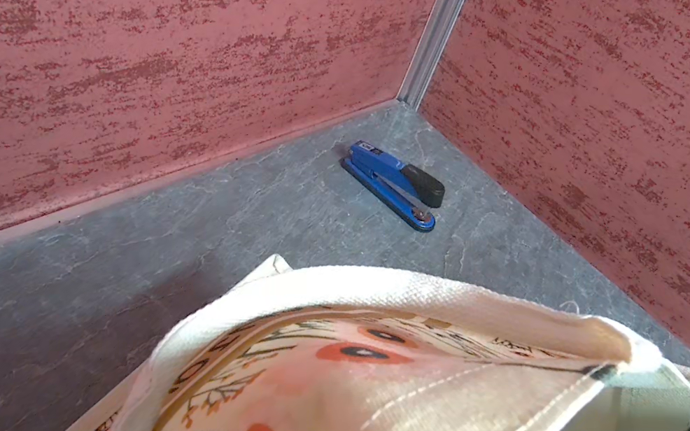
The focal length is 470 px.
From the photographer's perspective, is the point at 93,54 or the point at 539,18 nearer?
the point at 93,54

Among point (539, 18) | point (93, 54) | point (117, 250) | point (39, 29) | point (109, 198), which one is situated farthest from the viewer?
point (539, 18)

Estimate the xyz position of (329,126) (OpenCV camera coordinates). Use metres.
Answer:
(-0.025, -0.122, 0.751)

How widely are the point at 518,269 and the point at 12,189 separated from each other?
0.61 metres

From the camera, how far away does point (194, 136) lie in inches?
23.64

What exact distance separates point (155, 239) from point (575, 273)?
58.1cm

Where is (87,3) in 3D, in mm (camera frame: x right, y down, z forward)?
(-212, -159, 416)

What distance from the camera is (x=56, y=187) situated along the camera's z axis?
49.6 cm

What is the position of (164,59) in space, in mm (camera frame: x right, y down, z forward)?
(-183, -142, 503)

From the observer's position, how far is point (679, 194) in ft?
2.24

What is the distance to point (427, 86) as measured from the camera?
2.975ft

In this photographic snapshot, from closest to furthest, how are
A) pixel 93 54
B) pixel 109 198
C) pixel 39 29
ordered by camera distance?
pixel 39 29 → pixel 93 54 → pixel 109 198

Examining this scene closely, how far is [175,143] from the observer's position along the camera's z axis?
58.2 cm

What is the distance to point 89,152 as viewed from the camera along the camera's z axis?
1.647 ft

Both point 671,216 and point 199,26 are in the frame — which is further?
point 671,216

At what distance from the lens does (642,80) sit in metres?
0.68

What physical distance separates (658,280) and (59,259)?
81.6cm

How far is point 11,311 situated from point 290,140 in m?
0.40

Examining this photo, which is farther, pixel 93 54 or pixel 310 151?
pixel 310 151

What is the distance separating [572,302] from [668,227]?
0.20 meters

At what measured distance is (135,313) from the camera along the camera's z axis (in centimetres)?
44.0

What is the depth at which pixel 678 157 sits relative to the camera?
673 millimetres

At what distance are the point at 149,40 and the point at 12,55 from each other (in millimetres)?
118
